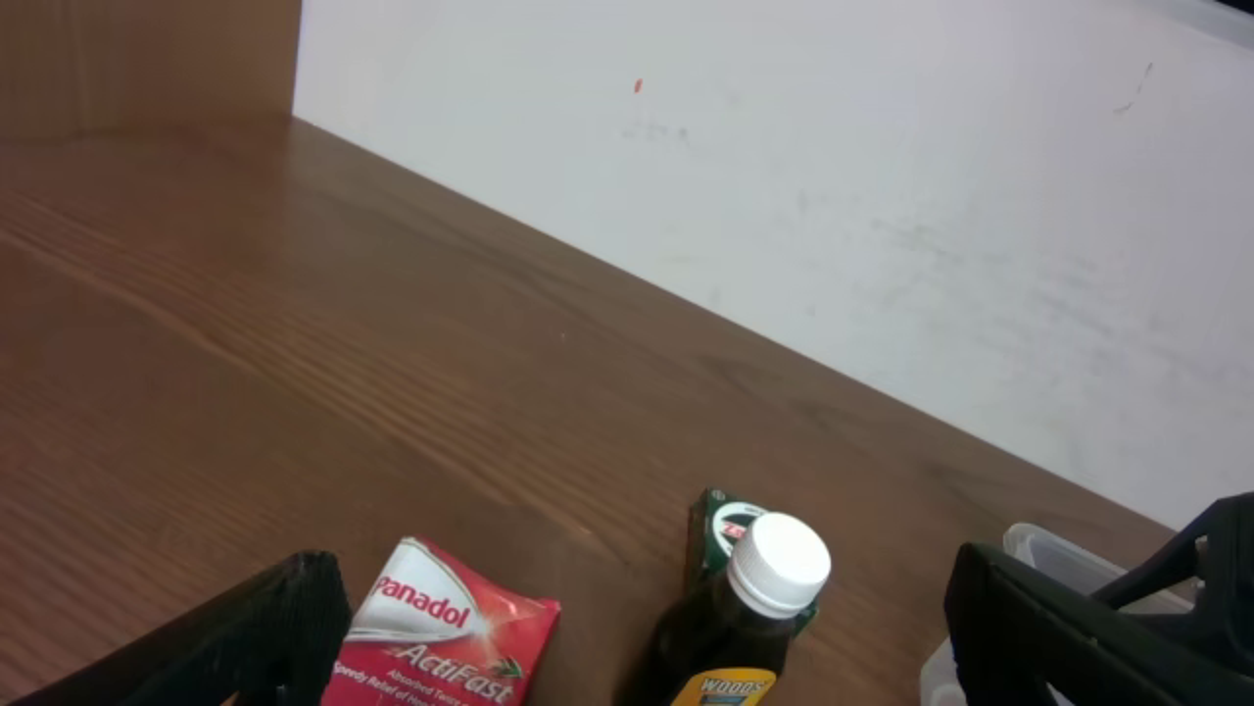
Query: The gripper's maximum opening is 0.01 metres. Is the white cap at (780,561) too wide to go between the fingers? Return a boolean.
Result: True
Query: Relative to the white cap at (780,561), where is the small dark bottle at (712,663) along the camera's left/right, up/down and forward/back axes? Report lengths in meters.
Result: left: 0.020, then down: 0.039, then forward: 0.013
